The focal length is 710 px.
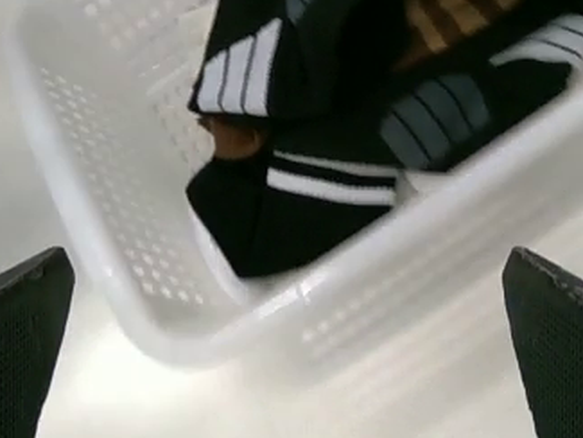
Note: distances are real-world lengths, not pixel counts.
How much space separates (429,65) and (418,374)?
0.165 meters

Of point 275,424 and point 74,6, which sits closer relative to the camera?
point 275,424

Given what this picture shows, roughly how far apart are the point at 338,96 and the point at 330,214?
67mm

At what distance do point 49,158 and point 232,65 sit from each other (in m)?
0.106

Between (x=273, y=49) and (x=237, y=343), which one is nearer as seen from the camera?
(x=237, y=343)

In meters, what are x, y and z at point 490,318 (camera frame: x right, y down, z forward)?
(0.104, 0.052, 0.370)

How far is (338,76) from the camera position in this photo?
0.362 m

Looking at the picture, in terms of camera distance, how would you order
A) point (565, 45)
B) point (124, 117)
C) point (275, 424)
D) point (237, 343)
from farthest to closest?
1. point (124, 117)
2. point (275, 424)
3. point (565, 45)
4. point (237, 343)

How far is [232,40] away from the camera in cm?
37.8

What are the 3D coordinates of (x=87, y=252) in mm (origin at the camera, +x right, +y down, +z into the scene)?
(-95, 15, 330)

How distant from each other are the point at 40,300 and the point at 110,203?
0.231 m

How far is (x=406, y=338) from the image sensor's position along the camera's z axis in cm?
37.8

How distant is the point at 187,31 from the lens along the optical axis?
0.458 meters

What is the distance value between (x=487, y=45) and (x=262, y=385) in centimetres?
22.1

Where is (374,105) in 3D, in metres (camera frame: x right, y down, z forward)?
(0.046, -0.063, 0.385)

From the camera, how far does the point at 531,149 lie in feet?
0.949

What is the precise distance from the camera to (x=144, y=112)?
1.551 ft

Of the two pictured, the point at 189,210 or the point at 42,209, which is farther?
the point at 42,209

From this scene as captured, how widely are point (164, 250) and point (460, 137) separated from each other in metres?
0.169

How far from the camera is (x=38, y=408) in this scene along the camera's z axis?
0.134 metres

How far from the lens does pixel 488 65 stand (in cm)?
37.2

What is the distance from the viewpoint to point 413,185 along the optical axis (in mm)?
394

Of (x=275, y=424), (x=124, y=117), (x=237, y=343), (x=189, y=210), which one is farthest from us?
(x=124, y=117)
